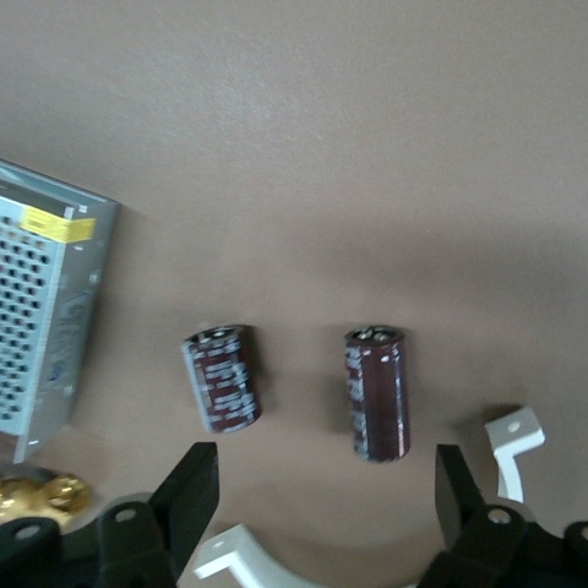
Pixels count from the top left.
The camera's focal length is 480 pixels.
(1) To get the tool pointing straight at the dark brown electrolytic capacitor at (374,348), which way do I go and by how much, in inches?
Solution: right: 0.7 inches and up: 1.4 inches
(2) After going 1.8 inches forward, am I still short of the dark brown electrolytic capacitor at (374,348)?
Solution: yes
